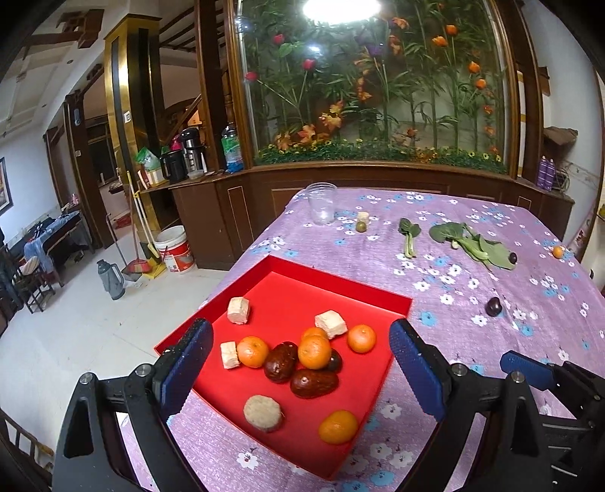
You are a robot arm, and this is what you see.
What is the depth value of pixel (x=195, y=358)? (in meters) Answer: Pixel (x=195, y=358) sits about 0.085 m away.
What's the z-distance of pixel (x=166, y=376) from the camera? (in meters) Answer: I'd say 0.063 m.
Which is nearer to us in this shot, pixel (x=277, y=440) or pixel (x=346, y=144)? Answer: The closer one is pixel (x=277, y=440).
